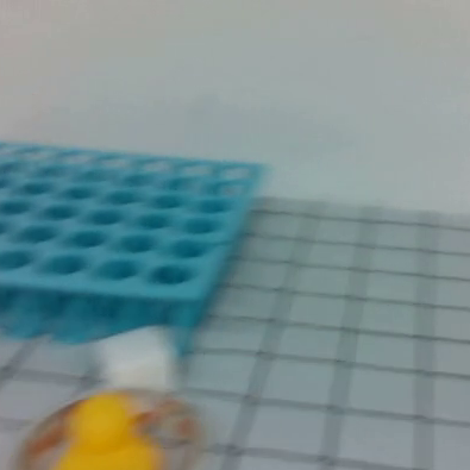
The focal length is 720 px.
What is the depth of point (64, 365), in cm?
41.0
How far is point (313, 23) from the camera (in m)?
0.55
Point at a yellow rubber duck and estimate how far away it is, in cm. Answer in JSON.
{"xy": [108, 469], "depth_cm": 31.2}
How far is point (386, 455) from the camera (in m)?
0.36
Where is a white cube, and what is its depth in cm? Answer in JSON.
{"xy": [138, 359], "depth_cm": 37.5}
